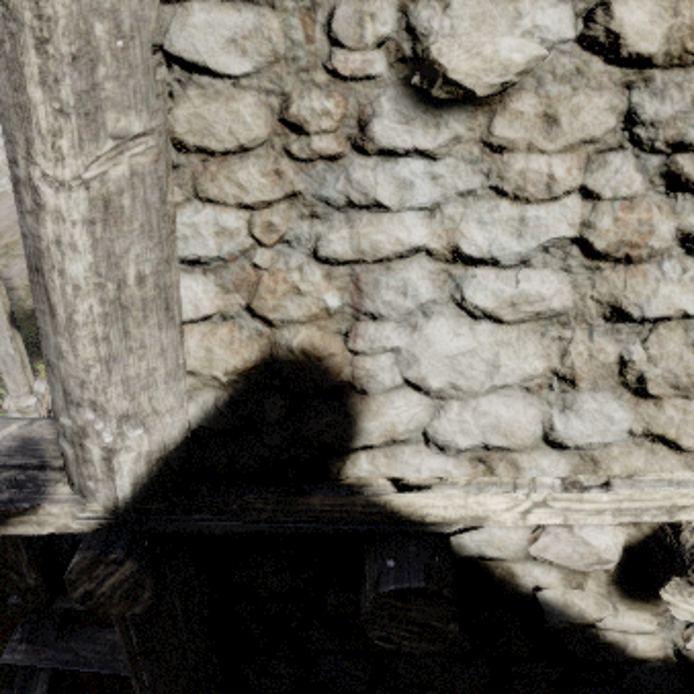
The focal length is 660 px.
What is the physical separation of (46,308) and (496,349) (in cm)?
139

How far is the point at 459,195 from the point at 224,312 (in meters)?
0.80

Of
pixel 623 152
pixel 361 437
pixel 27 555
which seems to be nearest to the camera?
pixel 623 152

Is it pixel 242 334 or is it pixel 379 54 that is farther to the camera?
pixel 242 334

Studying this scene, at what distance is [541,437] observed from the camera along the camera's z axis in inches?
86.9

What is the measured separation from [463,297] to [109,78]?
3.80 feet

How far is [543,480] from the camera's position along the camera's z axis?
2.27 m

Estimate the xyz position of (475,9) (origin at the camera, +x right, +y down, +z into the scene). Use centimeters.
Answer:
(32, -85, 159)

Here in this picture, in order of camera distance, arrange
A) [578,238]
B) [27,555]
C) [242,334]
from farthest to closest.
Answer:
1. [27,555]
2. [242,334]
3. [578,238]

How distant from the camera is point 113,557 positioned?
7.36 ft

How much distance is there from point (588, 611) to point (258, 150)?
1.98 metres

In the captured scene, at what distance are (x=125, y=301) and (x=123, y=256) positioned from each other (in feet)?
0.47

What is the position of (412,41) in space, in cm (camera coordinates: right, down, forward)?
(17, -79, 163)

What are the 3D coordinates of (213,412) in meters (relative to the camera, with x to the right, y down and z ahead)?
(-0.45, 0.21, 2.22)

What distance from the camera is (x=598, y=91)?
1.67 m

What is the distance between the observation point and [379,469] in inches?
90.6

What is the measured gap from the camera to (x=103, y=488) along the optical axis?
7.43 ft

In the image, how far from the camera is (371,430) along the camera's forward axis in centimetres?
222

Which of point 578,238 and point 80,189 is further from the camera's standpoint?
point 578,238

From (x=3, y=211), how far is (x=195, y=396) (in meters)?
17.8

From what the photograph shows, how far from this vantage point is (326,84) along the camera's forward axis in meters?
1.69

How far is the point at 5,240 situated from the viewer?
16003mm
